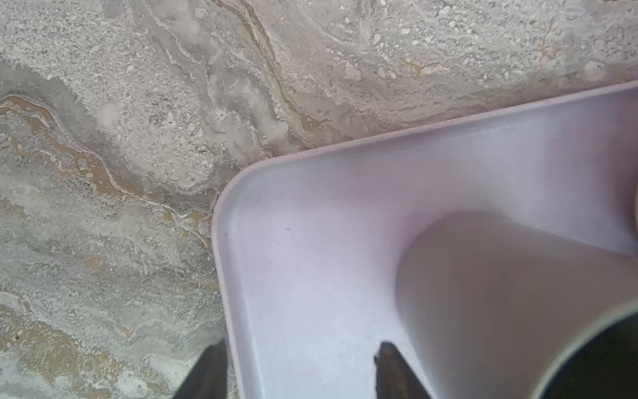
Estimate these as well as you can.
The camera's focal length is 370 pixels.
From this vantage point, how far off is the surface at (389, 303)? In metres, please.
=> The depth is 0.201 m.
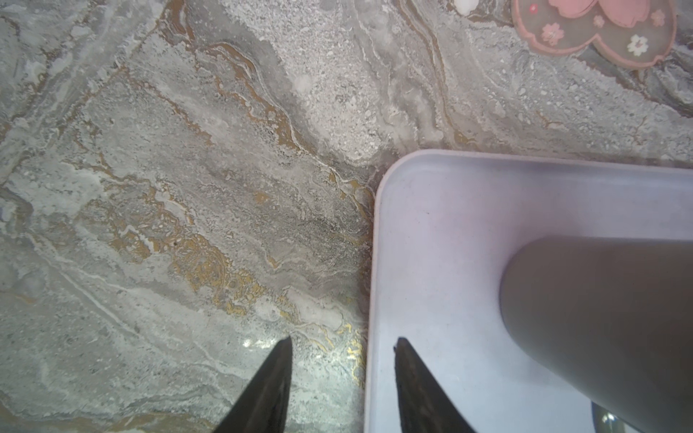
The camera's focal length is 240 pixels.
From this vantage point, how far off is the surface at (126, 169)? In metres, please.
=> The depth is 0.153 m.
